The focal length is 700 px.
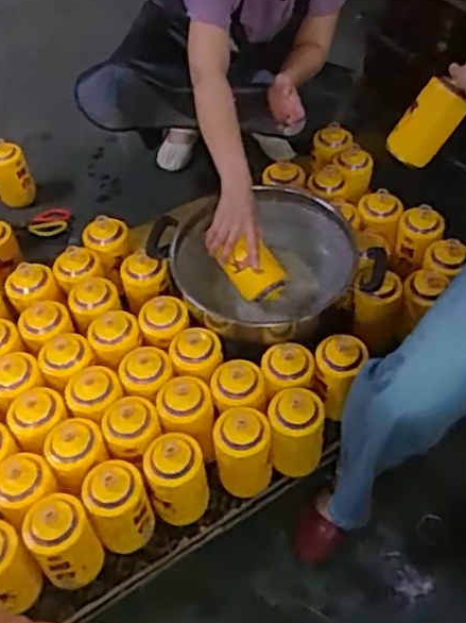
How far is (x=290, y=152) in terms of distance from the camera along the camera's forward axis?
6.226 ft

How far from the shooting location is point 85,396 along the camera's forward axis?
3.798 ft

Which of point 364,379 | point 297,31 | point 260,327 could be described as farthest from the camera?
point 297,31

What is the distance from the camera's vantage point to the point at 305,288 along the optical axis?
4.310ft

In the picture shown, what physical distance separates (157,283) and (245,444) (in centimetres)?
38.5

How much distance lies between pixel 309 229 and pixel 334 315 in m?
0.186

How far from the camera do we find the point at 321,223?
4.606 feet

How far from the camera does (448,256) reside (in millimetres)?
1300

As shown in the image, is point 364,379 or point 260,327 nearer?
point 364,379

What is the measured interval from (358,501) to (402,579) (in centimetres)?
21.4

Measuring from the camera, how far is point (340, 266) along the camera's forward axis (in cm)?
139.6

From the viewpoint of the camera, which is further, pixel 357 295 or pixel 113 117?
pixel 113 117

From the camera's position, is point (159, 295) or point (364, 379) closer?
point (364, 379)

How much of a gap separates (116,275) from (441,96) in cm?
70.9

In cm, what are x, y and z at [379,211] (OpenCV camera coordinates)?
(30.3, -20.7, 142.8)

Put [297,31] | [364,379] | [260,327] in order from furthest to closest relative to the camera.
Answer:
[297,31] → [260,327] → [364,379]

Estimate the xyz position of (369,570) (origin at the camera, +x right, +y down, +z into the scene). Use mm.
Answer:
(236, 442, 1231)

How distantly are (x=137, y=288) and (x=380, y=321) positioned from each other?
0.468 meters

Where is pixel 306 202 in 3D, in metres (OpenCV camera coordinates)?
(0.149, -0.221, 1.409)

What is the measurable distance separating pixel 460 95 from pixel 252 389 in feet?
2.155

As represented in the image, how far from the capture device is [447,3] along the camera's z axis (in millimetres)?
1617

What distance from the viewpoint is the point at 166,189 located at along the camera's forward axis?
1978 millimetres

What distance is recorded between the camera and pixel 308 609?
1.195 m
